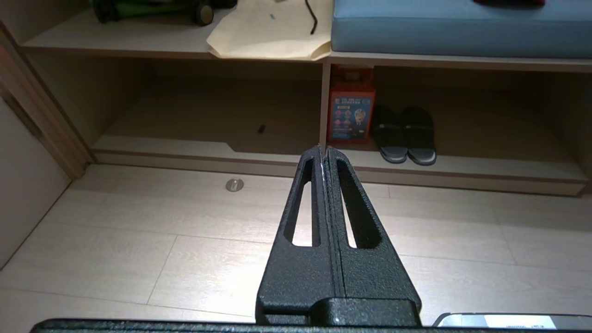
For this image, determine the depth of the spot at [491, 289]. 73.6 centimetres
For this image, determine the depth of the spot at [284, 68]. 125.4 centimetres
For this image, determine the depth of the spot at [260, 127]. 108.0 centimetres
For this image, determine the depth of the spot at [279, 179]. 100.6 centimetres
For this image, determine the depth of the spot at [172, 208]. 93.1 centimetres
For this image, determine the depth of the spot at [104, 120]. 107.9 centimetres
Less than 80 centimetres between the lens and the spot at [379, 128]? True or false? False
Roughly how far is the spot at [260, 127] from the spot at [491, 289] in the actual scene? 83.4 centimetres
